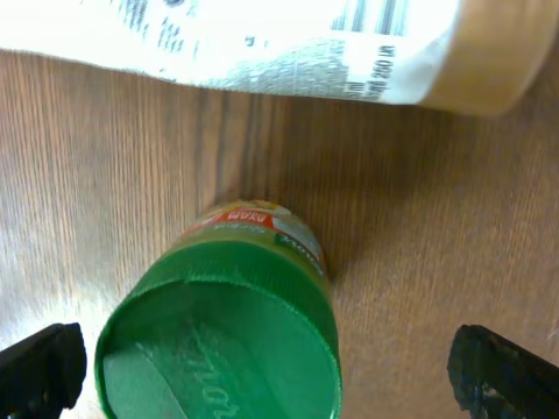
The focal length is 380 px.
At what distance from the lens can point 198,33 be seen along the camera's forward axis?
11.9 cm

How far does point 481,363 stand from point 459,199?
9.5cm

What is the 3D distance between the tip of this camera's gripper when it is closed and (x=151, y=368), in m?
0.029

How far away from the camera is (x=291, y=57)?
0.115m

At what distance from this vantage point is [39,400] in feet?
0.261

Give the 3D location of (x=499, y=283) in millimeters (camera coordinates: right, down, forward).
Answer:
(99, 33, 175)

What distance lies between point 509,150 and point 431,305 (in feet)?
0.248

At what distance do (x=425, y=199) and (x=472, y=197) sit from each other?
0.019 meters

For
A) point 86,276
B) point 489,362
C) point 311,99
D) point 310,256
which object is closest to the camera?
point 489,362

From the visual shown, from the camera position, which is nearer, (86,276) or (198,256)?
(198,256)

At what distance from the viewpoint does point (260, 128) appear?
0.162m

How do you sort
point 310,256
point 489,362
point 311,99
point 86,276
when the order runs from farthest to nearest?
point 86,276
point 311,99
point 310,256
point 489,362

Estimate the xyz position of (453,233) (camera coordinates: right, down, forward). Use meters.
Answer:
(0.076, 0.010, 0.170)

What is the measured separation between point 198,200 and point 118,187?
38mm

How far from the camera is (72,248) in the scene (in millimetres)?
179

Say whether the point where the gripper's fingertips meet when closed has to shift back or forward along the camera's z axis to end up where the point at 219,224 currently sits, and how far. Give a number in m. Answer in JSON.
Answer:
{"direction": "forward", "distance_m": 0.034}

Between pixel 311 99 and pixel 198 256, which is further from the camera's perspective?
pixel 311 99

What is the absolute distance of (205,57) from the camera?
0.120 meters

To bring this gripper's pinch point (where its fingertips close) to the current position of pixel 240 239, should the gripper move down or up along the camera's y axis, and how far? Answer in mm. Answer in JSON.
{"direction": "up", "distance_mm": 26}

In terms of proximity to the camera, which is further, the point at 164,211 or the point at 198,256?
the point at 164,211

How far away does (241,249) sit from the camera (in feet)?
0.354

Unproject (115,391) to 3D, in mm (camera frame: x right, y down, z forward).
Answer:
(-43, 48, 97)

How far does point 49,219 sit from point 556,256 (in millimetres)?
233

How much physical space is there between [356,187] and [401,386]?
104 mm

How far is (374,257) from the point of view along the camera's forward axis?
0.571 ft

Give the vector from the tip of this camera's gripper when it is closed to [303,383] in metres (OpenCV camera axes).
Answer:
(0.011, 0.009, 0.001)

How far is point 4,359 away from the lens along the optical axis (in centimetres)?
7.1
